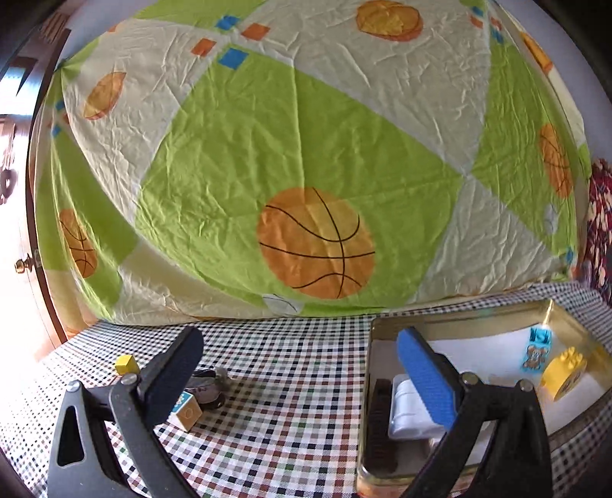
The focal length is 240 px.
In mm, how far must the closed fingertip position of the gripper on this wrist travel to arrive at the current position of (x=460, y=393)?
93

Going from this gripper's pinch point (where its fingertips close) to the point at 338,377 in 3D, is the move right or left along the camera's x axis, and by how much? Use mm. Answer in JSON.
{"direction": "right", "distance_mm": 45}

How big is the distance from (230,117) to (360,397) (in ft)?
1.24

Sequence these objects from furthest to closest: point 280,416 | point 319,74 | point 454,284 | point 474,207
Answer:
point 454,284
point 474,207
point 319,74
point 280,416

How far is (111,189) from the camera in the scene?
1.031 ft

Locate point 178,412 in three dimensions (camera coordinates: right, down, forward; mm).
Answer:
(-112, 140, 164)

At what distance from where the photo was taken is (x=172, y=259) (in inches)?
14.02

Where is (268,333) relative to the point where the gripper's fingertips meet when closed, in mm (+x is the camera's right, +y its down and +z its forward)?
(-46, 75, 218)

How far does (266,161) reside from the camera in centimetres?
28.4

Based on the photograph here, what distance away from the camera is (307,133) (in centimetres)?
27.1

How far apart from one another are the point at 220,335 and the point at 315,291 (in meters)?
0.17

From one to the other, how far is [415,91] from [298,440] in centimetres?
44.4

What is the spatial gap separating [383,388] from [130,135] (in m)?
0.51

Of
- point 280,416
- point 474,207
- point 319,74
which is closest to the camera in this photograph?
point 280,416

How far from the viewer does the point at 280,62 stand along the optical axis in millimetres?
245

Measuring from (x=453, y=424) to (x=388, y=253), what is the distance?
0.904ft

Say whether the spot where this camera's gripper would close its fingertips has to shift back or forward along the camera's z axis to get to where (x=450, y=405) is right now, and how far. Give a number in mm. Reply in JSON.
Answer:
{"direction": "back", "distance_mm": 75}

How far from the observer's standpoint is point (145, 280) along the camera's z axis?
0.37 meters

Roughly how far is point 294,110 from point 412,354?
0.996ft

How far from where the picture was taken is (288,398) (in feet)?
0.72

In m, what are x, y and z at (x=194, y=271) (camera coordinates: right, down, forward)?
(-0.171, 0.015, 0.356)

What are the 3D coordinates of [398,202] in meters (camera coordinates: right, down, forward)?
(0.133, -0.079, 0.285)

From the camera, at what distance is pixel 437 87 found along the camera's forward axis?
9.16 inches

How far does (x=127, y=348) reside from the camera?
0.32 metres

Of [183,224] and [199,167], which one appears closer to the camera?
[199,167]

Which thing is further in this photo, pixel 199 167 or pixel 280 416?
pixel 199 167
